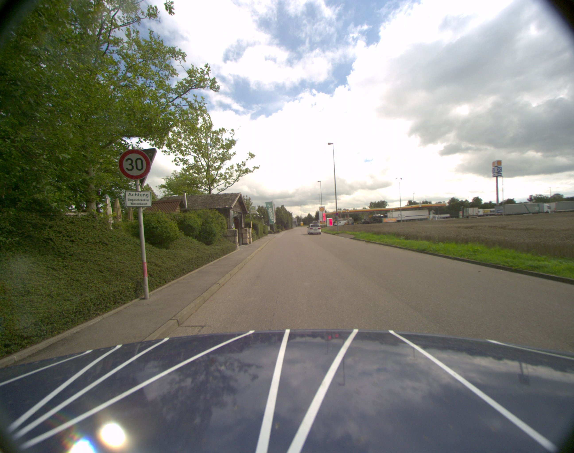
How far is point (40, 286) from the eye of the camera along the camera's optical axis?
3.04 m

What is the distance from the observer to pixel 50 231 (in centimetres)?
408

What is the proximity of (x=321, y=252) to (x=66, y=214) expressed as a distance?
973cm

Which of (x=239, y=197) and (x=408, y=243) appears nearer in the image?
(x=408, y=243)

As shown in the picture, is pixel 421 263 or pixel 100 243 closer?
pixel 100 243

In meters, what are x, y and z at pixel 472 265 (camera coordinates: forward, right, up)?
(6.79, 6.20, -1.25)

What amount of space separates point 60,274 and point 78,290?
478 millimetres

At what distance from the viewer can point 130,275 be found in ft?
13.9

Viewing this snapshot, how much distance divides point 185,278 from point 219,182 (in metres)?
20.3

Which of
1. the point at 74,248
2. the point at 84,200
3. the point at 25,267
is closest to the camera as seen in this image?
the point at 25,267

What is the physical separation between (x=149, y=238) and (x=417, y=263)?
9.17 meters

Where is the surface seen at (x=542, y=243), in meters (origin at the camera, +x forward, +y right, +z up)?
(7.24, 9.12, -0.52)

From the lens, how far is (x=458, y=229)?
15368 mm

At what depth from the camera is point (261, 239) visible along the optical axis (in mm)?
21850

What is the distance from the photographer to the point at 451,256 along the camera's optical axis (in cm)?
798

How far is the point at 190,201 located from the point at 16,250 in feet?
34.1

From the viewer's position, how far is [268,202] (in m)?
41.6

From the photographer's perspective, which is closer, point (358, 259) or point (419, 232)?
point (358, 259)

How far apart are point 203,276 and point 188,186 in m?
16.4

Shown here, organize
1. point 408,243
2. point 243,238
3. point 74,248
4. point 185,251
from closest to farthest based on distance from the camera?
point 74,248 < point 185,251 < point 408,243 < point 243,238

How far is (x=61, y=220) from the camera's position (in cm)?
439

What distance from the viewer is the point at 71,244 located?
13.4ft

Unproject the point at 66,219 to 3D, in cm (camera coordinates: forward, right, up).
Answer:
(458, -504, 20)
